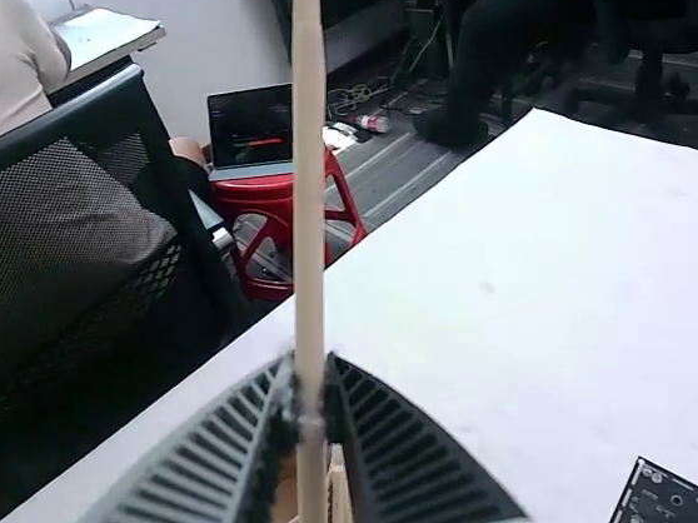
Quick one: pixel <279, 130> or pixel <460, 235>, which is farther out from the camera?
Answer: Pixel <279, 130> is the more distant one.
Tell me the distance from the viewpoint to pixel <618, 328>.
Answer: Looks like 0.505 m.
Which is the more faraway one, pixel <81, 179> or pixel <688, 492>?
Answer: My answer is pixel <81, 179>.
Pixel <488, 267> — depth?
Answer: Around 0.592 m.
Are the camera and pixel <213, 29> separated by more than 4 m? (yes/no)
Answer: No.
What's the spatial distance between pixel <688, 492> and pixel <213, 29>?
Answer: My estimate is 2.391 m.
what's the real distance pixel <279, 130> to pixel <488, 267>
Answer: I get 1.043 m.
